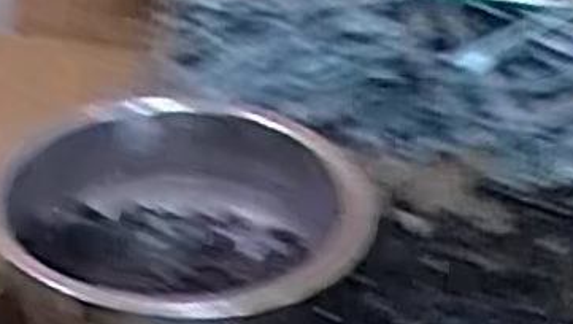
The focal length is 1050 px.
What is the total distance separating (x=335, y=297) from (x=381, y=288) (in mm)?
26

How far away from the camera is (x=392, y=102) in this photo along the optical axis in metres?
0.685

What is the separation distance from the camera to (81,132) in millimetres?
551

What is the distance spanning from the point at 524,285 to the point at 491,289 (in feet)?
0.062

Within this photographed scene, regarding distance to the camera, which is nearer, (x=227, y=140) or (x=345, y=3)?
(x=227, y=140)

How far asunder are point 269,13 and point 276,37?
2.3 centimetres

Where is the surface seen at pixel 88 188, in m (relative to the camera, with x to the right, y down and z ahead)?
(-0.106, 0.014, 0.564)

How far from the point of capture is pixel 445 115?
678 mm

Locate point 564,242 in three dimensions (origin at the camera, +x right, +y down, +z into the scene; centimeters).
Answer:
(15.9, 4.6, 59.7)

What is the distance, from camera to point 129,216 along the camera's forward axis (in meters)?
0.573

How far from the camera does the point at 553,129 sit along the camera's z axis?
2.241 ft

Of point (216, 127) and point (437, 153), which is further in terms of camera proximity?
point (437, 153)

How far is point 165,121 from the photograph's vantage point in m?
0.561

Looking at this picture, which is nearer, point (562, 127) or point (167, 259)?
point (167, 259)

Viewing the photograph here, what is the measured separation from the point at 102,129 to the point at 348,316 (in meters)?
0.163

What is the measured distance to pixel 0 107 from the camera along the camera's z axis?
2.604 feet

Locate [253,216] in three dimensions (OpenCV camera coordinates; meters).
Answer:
(-0.018, 0.029, 0.559)

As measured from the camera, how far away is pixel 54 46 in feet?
2.791

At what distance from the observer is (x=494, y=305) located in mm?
505

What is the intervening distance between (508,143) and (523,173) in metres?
0.033

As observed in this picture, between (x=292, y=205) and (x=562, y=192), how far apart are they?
192 mm
